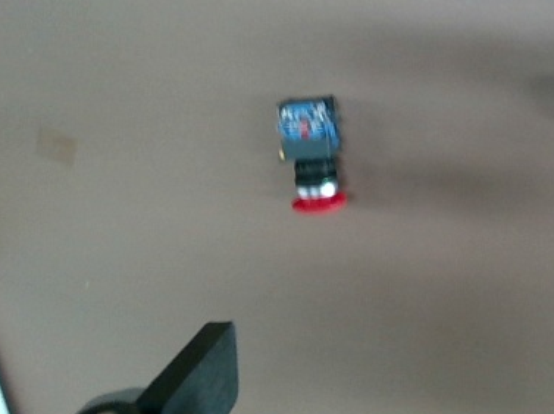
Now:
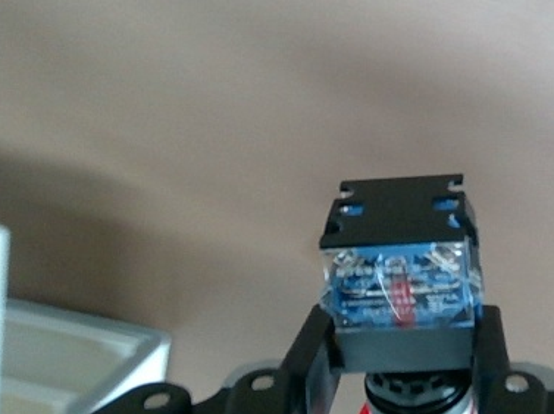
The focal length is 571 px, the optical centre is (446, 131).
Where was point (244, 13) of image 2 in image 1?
out of view
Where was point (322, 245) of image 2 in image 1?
moved
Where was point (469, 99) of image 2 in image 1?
out of view
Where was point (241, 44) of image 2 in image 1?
out of view
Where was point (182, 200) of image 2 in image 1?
out of view
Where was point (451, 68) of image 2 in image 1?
out of view
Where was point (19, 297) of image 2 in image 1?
out of view
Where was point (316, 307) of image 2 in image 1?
on the gripper
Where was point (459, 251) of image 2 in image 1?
moved
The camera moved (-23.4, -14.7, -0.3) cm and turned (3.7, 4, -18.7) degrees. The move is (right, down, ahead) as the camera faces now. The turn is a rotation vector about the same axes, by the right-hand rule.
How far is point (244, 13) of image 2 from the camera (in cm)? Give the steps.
In image 1: out of view, so can't triangulate
Depth ≈ 37.7 cm
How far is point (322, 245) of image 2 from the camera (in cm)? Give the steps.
In image 1: it moved, so can't triangulate
Depth ≈ 13.5 cm
